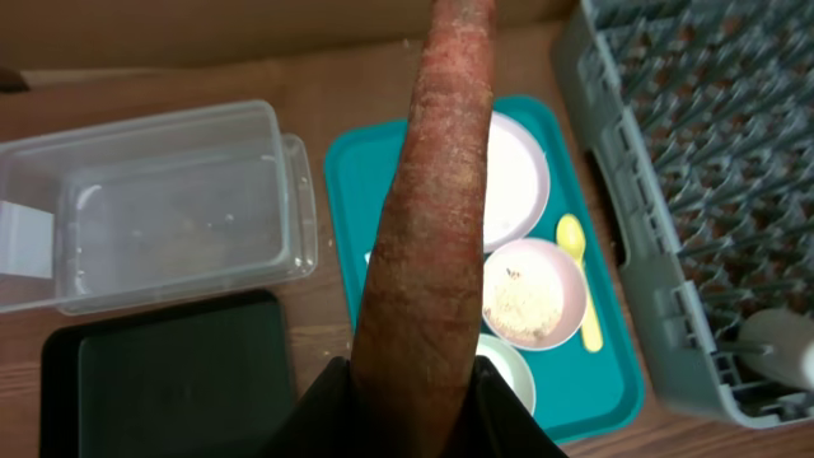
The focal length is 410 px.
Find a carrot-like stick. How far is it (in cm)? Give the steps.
Pixel: (420, 316)
Edges: (382, 214), (482, 233)
Span in pixels = √((482 - 382)² + (233 - 214)²) = 102 px
True span ≈ 2.1 cm
Distance = focal length · true span / span in pixels = 410 · 2.1 / 102 = 8.4 cm
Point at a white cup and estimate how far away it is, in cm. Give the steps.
Pixel: (776, 328)
Edges: (775, 309), (775, 381)
Span in pixels = 381 - 309 = 72 px
True span ≈ 7.4 cm
Distance = focal length · true span / span in pixels = 410 · 7.4 / 72 = 42.1 cm
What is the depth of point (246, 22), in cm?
51.7
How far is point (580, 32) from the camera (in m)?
0.486
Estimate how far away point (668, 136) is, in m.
0.522
